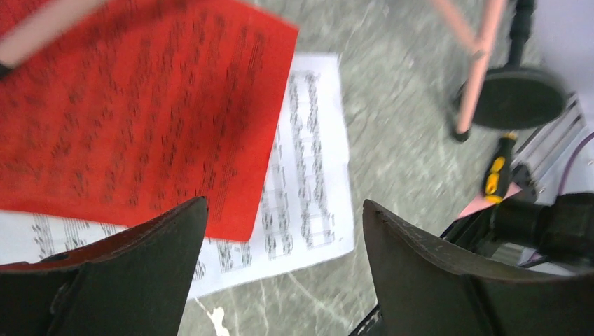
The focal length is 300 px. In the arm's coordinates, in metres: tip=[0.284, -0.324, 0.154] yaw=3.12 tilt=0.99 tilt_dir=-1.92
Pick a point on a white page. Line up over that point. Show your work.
White page: at (308, 162)
Spot straight below the gripper: (222, 192)
Error right in the picture ≈ 0.084 m
Error up in the picture ≈ 0.030 m
Picture right, in the arm's axes = (cos(yaw), sin(yaw)) = (cos(3.12), sin(3.12)) = (-1.000, 0.022)
Picture up, in the arm's axes = (-sin(yaw), cos(yaw)) = (-0.022, -1.000)
Move = error right × picture right + error up × picture up = 0.084 × (-1.000, 0.022) + 0.030 × (-0.022, -1.000) = (-0.085, -0.028) m
New position = tip + move = (0.284, -0.324) + (-0.085, -0.028) = (0.199, -0.352) m
Distance to move = √((-0.085)² + (-0.028)²) = 0.089 m
Lined up already (within 0.02 m)? 0.089 ≥ 0.02, so no
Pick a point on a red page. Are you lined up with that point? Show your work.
Red page: at (125, 112)
Spot straight below the gripper: (222, 192)
Error right in the picture ≈ -0.077 m
Error up in the picture ≈ 0.062 m
Picture right, in the arm's axes = (cos(yaw), sin(yaw)) = (cos(3.12), sin(3.12)) = (-1.000, 0.022)
Picture up, in the arm's axes = (-sin(yaw), cos(yaw)) = (-0.022, -1.000)
Move = error right × picture right + error up × picture up = -0.077 × (-1.000, 0.022) + 0.062 × (-0.022, -1.000) = (0.076, -0.064) m
New position = tip + move = (0.284, -0.324) + (0.076, -0.064) = (0.360, -0.388) m
Distance to move = √(0.076² + (-0.064)²) = 0.099 m
Lined up (within 0.02 m)? 0.099 ≥ 0.02, so no
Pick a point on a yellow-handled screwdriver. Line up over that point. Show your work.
Yellow-handled screwdriver: at (496, 175)
Spot straight below the gripper: (222, 192)
Error right in the picture ≈ 0.371 m
Error up in the picture ≈ 0.021 m
Picture right, in the arm's axes = (cos(yaw), sin(yaw)) = (cos(3.12), sin(3.12)) = (-1.000, 0.022)
Picture up, in the arm's axes = (-sin(yaw), cos(yaw)) = (-0.022, -1.000)
Move = error right × picture right + error up × picture up = 0.371 × (-1.000, 0.022) + 0.021 × (-0.022, -1.000) = (-0.371, -0.013) m
New position = tip + move = (0.284, -0.324) + (-0.371, -0.013) = (-0.087, -0.337) m
Distance to move = √((-0.371)² + (-0.013)²) = 0.371 m
Lined up already (within 0.02 m)? 0.371 ≥ 0.02, so no
